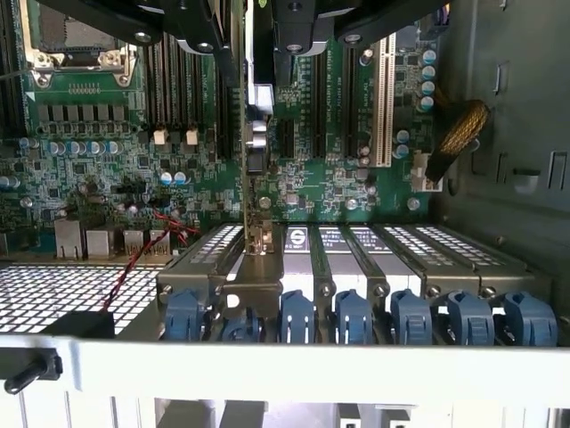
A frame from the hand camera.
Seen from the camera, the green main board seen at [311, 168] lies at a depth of 237 mm.
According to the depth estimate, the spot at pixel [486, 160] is 179 mm from the camera.
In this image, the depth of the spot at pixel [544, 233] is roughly 135 mm.
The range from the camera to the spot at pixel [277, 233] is 211 mm.
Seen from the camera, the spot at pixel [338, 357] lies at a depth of 93 mm.
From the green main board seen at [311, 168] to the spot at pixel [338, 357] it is 159 mm.
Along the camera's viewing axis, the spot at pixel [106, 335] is 112 mm out.
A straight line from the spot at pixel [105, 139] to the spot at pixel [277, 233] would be 136 mm long.
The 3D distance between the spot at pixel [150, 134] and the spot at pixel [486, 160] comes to 195 mm.
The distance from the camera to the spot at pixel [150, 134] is 220 mm.
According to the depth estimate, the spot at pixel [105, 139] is 238 mm from the camera.
